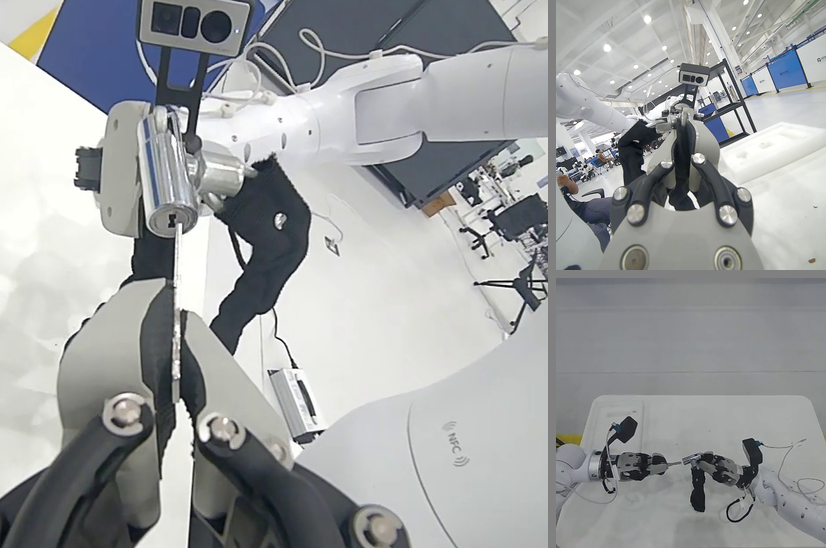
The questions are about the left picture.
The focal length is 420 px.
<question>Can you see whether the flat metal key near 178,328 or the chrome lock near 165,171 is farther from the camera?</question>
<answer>the chrome lock</answer>
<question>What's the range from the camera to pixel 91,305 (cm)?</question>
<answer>41.9 centimetres</answer>
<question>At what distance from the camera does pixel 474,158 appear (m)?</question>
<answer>4.345 metres</answer>
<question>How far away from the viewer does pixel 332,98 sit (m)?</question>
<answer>0.500 metres</answer>
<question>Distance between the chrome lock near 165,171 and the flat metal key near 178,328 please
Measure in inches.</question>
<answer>2.3 inches</answer>
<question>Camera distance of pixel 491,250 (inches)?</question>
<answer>235.6 inches</answer>
